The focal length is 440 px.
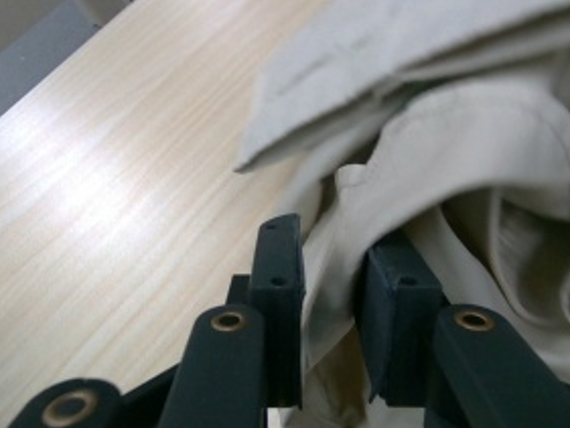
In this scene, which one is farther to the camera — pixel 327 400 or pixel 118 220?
pixel 118 220

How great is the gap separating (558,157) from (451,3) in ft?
0.130

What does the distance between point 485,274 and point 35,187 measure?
0.885 feet

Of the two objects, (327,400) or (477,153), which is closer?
(477,153)

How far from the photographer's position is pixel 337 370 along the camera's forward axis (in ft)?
0.436

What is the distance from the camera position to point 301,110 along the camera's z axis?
12.2 cm

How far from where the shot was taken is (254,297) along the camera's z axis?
7.6 centimetres

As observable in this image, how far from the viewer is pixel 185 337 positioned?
187mm

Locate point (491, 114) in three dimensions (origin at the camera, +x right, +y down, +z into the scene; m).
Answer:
(0.041, -0.020, 0.087)

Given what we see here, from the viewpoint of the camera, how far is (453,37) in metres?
0.090

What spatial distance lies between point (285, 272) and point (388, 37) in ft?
0.203

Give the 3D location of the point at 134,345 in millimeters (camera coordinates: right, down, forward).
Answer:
(-66, 58, 193)

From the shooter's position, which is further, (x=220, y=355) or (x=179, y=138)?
(x=179, y=138)

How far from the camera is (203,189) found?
23.0 cm

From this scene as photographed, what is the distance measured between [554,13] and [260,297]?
78mm

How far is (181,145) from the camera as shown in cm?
25.5

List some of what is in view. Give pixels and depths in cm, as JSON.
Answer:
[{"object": "shirt", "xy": [512, 179], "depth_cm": 8.5}]

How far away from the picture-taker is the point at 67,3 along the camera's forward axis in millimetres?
2192
